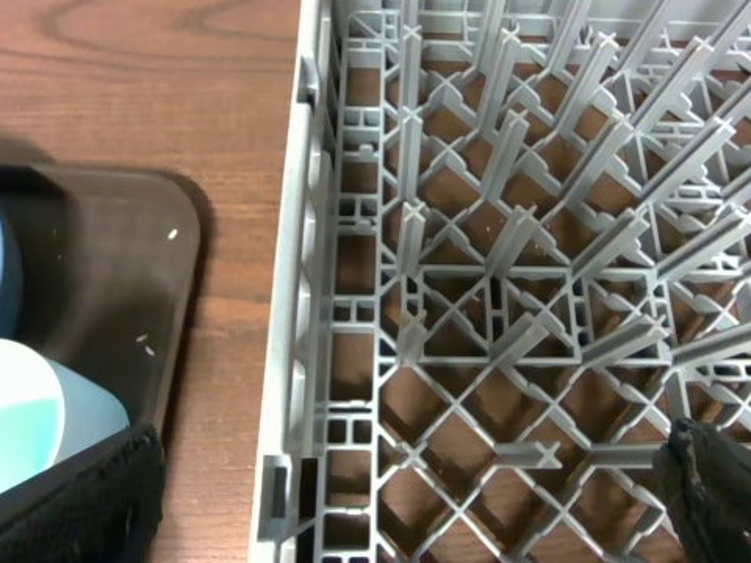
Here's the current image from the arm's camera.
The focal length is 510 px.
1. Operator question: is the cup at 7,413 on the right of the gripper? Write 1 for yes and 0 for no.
0
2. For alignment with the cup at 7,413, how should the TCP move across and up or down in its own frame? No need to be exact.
Shift 0.18 meters left and 0.08 meters down.
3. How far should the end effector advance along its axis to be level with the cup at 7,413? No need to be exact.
That'd be 0.11 meters.
